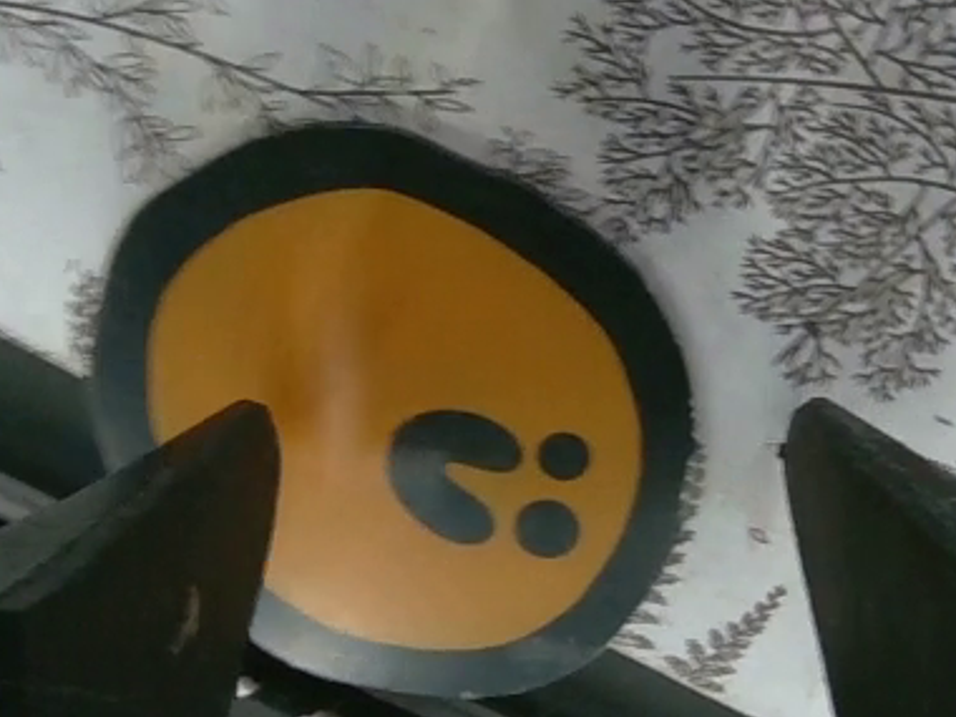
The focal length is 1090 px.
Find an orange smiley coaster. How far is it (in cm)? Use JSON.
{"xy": [358, 285], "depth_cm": 14.8}
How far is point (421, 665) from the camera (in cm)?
16.8
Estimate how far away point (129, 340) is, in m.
0.15
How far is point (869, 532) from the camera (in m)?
0.11
